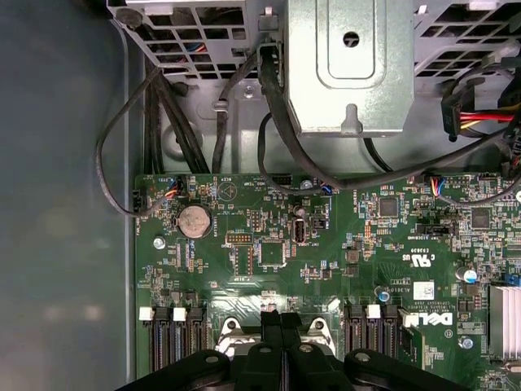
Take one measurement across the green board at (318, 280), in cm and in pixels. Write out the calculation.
Physical size ≈ 22.6 cm
Endpoints: (136, 277), (489, 284)
Size in the image = √((489 - 136)² + (284 - 277)²) = 353 px
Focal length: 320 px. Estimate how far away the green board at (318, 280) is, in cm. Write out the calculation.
Depth = focal length · physical size / size in the image = 320 · 22.6 / 353 = 20.5 cm
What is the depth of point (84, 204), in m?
0.156
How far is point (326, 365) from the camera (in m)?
0.097
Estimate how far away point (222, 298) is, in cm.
20.6
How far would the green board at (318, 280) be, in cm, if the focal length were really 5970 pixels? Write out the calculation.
Depth = focal length · physical size / size in the image = 5970 · 22.6 / 353 = 382.2 cm
